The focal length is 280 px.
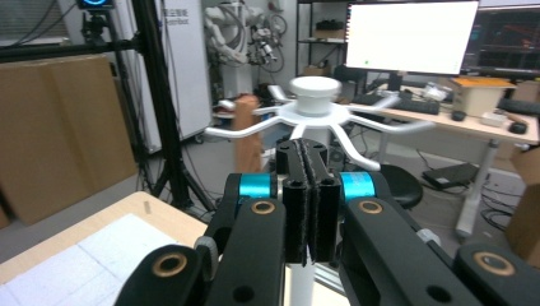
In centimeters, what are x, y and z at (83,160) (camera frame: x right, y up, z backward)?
(-123.2, -5.1, -181.0)

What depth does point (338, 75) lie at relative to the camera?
2.93 metres

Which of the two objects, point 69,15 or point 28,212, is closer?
point 28,212

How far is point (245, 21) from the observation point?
296.8 cm

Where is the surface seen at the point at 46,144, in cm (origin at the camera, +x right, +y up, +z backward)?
(-132.5, 4.5, -162.2)

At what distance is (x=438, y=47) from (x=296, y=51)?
2.02m

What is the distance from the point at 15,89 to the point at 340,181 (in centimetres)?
197.1

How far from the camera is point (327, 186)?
0.08 metres

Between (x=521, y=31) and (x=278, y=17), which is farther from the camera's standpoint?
(x=278, y=17)

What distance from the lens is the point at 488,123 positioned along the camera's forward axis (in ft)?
4.06

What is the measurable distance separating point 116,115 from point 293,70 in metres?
2.15

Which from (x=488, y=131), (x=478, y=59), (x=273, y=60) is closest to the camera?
(x=488, y=131)

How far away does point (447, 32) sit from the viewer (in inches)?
52.94

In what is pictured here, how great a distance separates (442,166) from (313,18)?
201.9cm

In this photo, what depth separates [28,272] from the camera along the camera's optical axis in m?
0.56

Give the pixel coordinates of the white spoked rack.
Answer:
(315,101)

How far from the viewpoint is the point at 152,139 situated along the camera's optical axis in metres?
2.17

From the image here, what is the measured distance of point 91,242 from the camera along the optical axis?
63.2 cm
